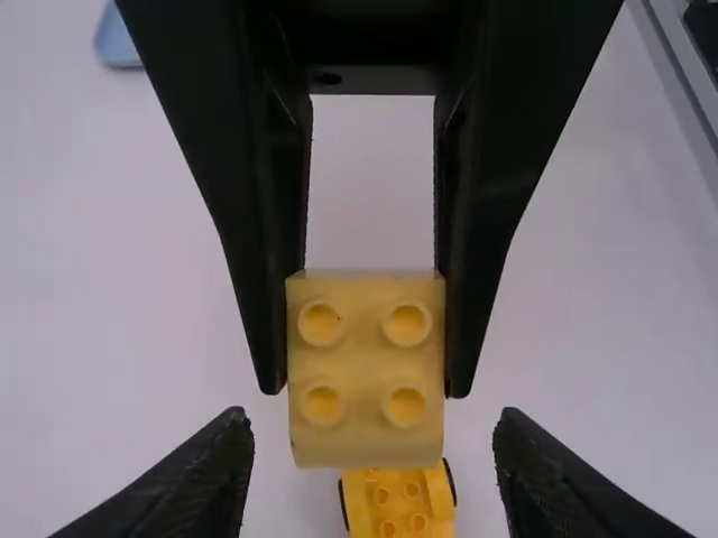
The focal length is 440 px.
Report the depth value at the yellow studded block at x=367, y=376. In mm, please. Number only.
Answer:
85
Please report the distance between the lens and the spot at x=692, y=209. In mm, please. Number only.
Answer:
330
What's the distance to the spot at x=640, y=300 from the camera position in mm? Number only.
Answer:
299
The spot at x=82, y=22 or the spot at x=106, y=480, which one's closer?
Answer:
spot at x=106, y=480
